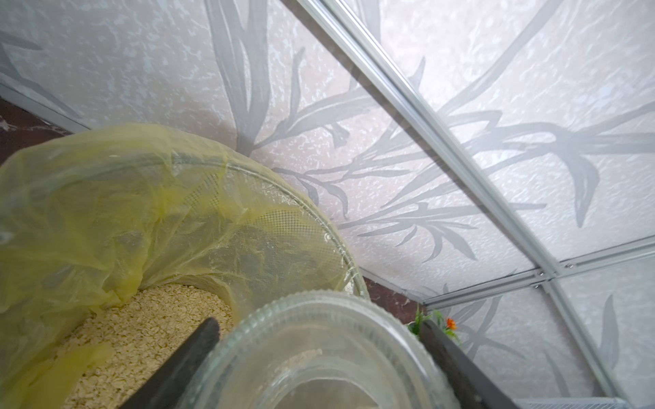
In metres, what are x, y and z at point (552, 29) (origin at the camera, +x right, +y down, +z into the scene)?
(0.271, -0.195, 0.274)

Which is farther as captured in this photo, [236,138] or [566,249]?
[566,249]

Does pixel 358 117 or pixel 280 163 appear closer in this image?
pixel 358 117

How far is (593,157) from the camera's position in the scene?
1.300 ft

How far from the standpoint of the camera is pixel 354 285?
23.3 centimetres

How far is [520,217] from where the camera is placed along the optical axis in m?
0.519

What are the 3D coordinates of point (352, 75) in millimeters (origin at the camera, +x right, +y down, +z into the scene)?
(37, -169, 325)

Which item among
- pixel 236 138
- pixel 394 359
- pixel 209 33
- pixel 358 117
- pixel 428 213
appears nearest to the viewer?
pixel 394 359

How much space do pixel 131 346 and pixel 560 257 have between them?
0.938 m

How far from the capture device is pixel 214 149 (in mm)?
186

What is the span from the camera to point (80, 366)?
24.7 centimetres

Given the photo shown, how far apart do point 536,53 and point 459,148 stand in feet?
0.440

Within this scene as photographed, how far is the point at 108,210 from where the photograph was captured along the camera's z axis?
0.496ft

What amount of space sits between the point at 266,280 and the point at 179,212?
0.141 m

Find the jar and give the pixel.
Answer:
(319, 353)

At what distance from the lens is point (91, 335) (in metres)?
0.270

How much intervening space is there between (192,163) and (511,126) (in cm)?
44.9

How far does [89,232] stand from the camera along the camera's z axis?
151 millimetres
